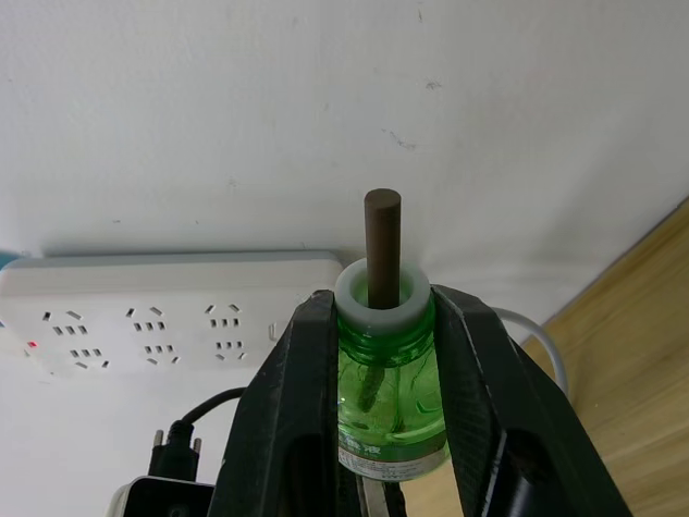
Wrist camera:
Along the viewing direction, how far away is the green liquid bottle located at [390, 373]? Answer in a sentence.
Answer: Its depth is about 9.3 centimetres.
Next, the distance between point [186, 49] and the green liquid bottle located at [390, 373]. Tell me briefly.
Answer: About 14.2 centimetres apart.
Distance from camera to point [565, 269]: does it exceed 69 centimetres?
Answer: no
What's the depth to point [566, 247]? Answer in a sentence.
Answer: It's roughly 27.6 centimetres from the lens.
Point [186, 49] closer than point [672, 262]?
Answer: yes
